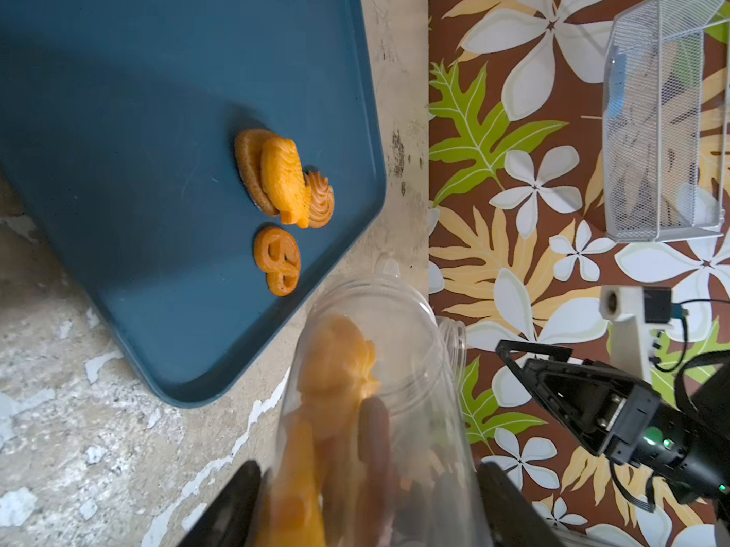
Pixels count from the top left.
Query: Which edge of the photo, right or left, is the blue tray near (106, 82) nearer to? Format: JSON
Result: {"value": "left"}
Query: Which of the image's two halves, right or left, should you print if you want the part of the blue tray near (106, 82) in the print? Format: JSON
Result: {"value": "left"}
